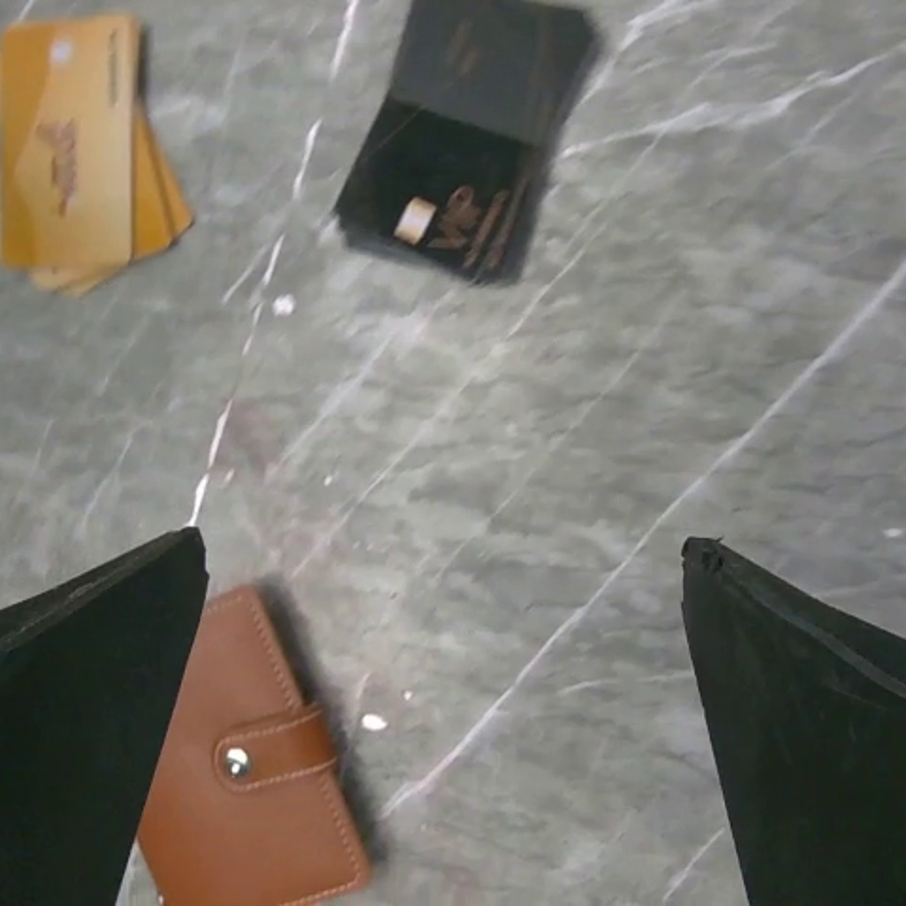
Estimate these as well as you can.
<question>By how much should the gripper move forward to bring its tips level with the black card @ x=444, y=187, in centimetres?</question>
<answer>about 14.6 cm</answer>
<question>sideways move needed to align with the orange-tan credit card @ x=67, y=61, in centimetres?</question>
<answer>left: 13.7 cm</answer>
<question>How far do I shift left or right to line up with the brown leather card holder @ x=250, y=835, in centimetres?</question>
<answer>left: 6.6 cm</answer>
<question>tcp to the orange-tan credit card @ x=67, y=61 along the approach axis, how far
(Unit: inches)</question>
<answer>about 8.2 in</answer>
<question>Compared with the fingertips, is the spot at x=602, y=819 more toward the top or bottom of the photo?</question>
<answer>bottom</answer>
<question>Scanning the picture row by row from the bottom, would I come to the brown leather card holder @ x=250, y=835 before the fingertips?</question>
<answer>yes</answer>
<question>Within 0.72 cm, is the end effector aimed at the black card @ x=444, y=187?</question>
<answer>no</answer>
